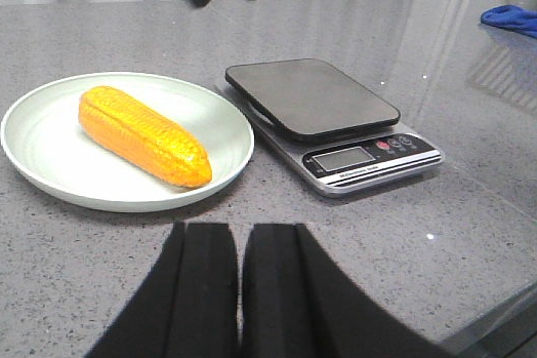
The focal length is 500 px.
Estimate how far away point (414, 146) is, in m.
0.460
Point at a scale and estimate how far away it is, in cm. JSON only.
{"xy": [341, 137], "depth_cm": 44.7}
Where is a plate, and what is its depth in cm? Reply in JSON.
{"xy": [45, 144], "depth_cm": 40.4}
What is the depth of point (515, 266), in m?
0.370
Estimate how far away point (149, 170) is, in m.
0.383
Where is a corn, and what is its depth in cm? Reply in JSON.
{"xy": [114, 118], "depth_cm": 38.9}
